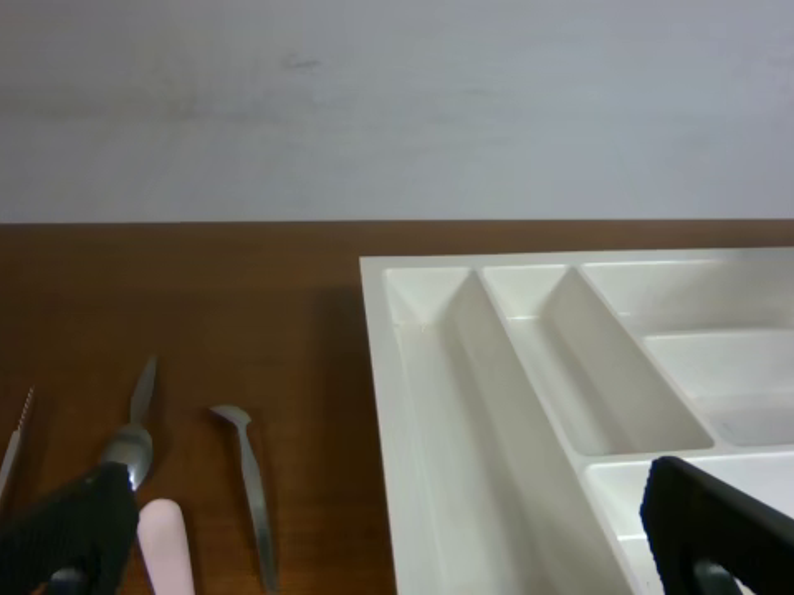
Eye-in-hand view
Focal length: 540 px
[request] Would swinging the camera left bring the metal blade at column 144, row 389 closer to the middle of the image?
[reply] yes
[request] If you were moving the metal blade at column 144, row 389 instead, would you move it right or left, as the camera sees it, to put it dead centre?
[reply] right
